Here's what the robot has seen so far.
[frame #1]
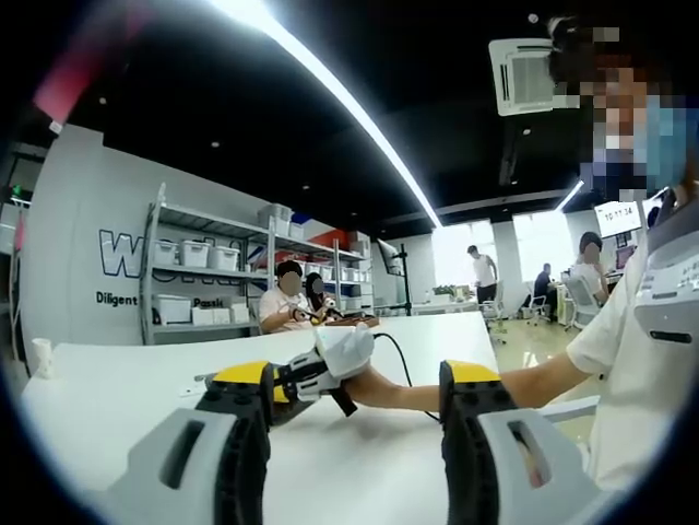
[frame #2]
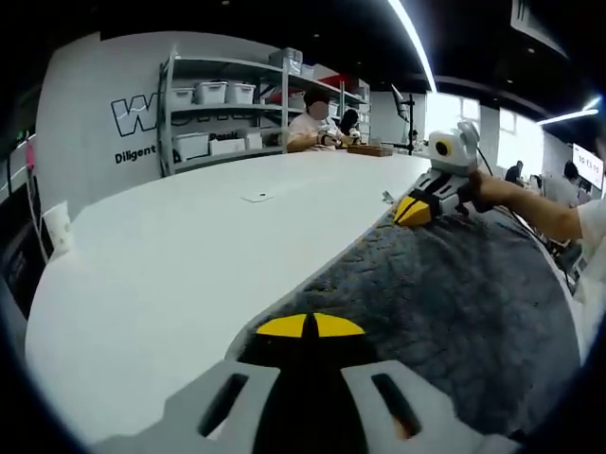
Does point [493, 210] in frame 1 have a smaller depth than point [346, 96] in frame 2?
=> Nope.
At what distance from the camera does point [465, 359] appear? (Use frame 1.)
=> 0.59 metres.
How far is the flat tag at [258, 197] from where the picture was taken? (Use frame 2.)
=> 0.37 metres.
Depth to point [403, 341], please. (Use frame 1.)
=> 0.97 metres.
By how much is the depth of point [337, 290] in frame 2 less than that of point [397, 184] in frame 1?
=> 4.15 metres.
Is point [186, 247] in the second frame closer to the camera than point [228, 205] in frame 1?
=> Yep.
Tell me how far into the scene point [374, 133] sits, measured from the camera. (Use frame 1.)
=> 2.18 metres.
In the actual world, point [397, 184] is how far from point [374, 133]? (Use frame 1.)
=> 2.22 metres.
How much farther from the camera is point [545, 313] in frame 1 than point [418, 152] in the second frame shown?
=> 1.12 metres.
